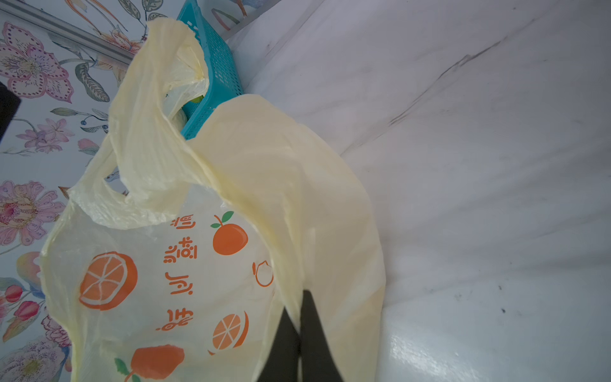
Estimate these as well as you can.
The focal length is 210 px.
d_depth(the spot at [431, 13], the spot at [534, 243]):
0.065 meters
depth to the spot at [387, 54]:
0.271 meters
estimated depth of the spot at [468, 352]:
0.199 meters
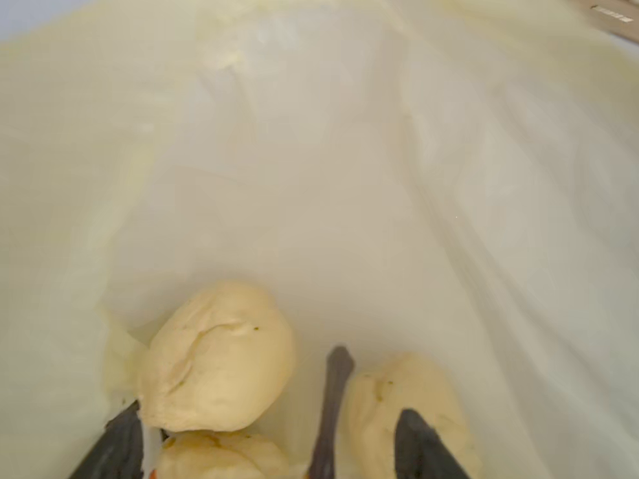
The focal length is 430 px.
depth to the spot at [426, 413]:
0.226 meters
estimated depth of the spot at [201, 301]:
0.227 meters
